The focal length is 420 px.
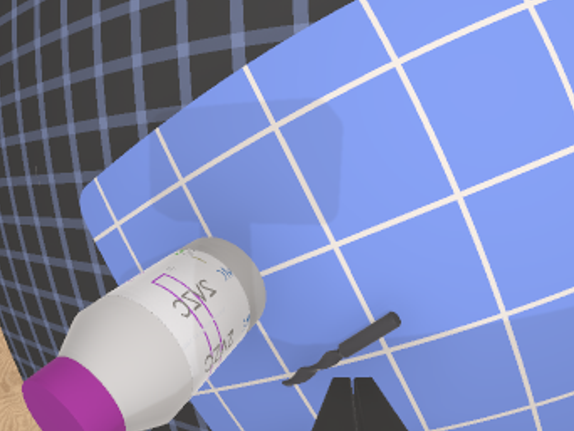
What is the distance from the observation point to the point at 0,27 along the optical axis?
0.19 metres

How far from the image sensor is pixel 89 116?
18.1 centimetres

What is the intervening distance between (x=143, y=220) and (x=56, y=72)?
93 mm

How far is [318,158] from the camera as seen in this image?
143 mm

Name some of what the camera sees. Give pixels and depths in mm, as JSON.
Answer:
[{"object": "bottle", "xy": [145, 347], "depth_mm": 106}]

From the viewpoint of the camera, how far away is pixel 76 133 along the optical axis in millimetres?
187

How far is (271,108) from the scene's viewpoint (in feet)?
0.47

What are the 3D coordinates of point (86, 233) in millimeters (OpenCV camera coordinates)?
(-107, 9, 204)

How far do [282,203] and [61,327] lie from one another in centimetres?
19.1

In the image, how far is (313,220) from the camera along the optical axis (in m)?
0.15

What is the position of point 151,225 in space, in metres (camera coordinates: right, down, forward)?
(-0.061, 0.004, 0.180)

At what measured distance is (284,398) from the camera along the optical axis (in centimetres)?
18.1

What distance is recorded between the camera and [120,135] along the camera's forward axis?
0.579 feet
